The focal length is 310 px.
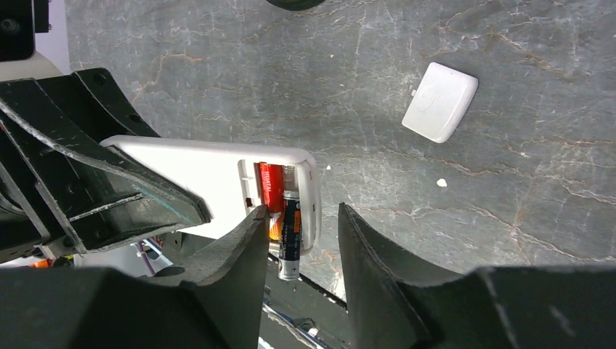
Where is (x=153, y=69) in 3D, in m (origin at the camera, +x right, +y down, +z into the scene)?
(-0.200, -0.138, 0.408)

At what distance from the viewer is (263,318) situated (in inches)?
14.74

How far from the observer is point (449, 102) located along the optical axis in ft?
0.709

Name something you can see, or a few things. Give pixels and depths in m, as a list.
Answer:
- black battery [289,240]: 0.149 m
- red-orange battery [272,190]: 0.149 m

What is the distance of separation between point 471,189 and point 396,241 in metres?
0.075

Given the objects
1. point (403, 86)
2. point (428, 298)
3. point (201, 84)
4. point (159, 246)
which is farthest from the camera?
point (159, 246)

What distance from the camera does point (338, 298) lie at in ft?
1.030

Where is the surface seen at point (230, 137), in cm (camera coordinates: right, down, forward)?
(-8.5, -4.2, 35.3)

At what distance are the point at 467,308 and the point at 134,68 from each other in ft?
1.646

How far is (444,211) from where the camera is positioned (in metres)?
0.238

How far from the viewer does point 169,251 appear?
0.463m

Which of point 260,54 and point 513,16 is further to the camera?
point 260,54

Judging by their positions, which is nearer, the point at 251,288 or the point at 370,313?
the point at 370,313

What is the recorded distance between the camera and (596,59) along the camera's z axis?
175 mm

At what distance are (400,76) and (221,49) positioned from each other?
0.197 metres

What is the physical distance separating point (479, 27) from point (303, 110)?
0.150 m

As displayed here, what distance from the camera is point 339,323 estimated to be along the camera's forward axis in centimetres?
31.6

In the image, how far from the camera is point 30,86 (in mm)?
163
